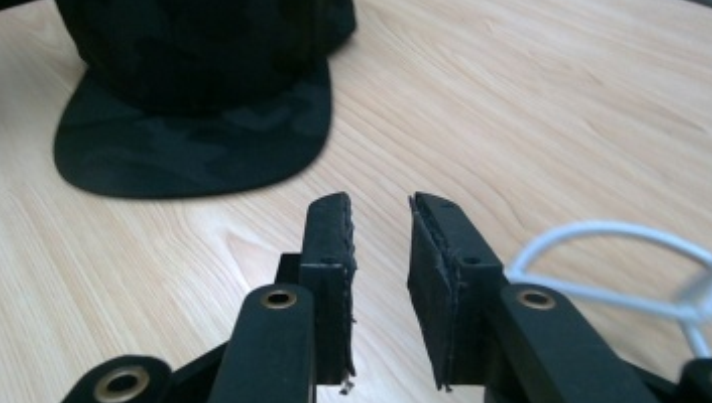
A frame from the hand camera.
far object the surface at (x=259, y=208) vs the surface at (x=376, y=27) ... The surface at (x=376, y=27)
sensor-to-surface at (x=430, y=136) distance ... 28.6 centimeters
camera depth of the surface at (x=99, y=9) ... 24.7 centimeters
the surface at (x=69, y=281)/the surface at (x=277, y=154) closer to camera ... The surface at (x=69, y=281)
